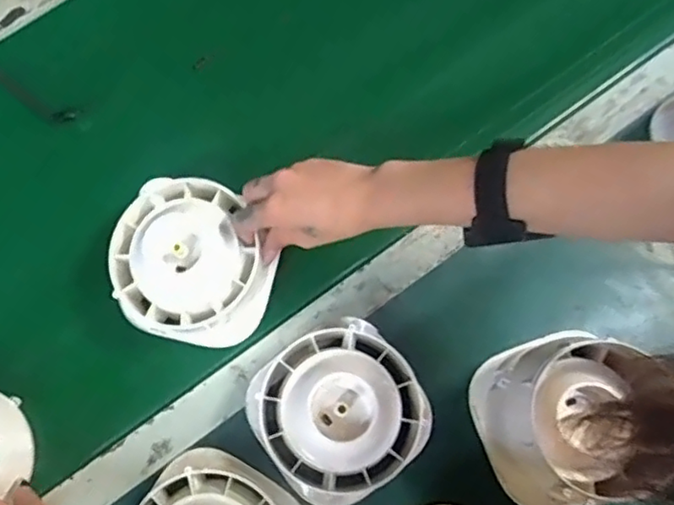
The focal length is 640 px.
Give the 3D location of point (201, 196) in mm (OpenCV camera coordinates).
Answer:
(-120, -49, 566)

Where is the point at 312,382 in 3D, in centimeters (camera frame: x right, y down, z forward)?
(-1.9, 10.2, 50.3)

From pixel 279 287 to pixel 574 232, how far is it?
0.875ft

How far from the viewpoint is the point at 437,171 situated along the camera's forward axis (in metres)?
0.46

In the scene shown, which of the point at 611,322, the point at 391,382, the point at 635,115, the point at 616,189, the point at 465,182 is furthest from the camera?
the point at 635,115

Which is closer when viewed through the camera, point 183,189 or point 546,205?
point 546,205

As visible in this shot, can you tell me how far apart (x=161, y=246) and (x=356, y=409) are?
0.21m

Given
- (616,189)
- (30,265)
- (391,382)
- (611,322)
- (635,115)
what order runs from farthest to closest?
(30,265)
(635,115)
(611,322)
(391,382)
(616,189)

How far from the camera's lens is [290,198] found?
48.7 centimetres

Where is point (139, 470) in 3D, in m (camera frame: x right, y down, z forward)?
(-0.169, 0.187, 0.537)

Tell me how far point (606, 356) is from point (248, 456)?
311 millimetres

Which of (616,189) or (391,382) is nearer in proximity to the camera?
(616,189)

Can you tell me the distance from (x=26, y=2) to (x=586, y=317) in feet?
2.06

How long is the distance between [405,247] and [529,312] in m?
0.12

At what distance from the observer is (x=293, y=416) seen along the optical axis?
0.50 meters

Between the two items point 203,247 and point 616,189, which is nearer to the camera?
point 616,189

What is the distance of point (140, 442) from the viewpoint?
0.54 metres

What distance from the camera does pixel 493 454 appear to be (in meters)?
0.55

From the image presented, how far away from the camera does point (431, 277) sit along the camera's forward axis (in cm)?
58.9

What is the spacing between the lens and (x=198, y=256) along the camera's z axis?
53.4 cm

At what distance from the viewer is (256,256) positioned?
1.773ft

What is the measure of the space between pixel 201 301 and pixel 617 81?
1.497ft

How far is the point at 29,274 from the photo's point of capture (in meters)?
0.80
